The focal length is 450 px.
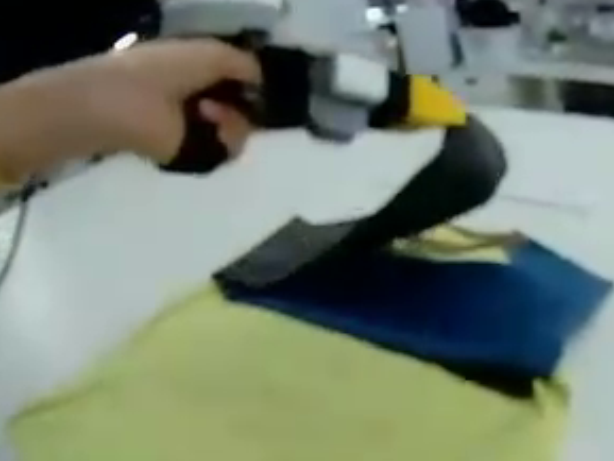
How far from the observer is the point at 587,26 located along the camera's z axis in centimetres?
448.1

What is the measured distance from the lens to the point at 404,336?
296 millimetres

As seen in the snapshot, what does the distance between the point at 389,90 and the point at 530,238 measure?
0.24 m

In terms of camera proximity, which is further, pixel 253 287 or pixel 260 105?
pixel 253 287

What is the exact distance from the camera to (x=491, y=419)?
21.6cm

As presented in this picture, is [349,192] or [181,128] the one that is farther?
[349,192]

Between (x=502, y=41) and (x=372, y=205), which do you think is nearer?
(x=372, y=205)

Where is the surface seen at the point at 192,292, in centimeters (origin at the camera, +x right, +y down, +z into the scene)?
(-11.2, 5.8, 42.4)

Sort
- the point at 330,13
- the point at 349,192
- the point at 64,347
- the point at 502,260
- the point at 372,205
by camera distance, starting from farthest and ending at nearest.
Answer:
the point at 330,13
the point at 349,192
the point at 372,205
the point at 64,347
the point at 502,260

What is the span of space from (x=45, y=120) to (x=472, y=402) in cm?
27.1

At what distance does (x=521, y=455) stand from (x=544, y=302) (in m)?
0.13

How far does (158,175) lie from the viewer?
109.6 cm

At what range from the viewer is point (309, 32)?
2856mm

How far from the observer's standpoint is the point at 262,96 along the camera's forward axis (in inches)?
9.17

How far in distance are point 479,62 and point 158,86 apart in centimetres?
250.9

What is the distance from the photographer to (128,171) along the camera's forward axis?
1.31m

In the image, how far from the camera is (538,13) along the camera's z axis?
497.4cm

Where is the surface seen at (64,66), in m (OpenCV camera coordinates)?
(-0.116, -0.085, 0.185)

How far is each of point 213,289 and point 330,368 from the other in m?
0.18

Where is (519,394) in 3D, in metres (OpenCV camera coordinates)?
(0.126, 0.092, 0.228)

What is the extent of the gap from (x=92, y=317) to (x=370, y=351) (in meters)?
0.32

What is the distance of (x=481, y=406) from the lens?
0.23 m

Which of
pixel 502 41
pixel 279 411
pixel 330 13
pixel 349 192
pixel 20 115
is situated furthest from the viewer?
pixel 330 13
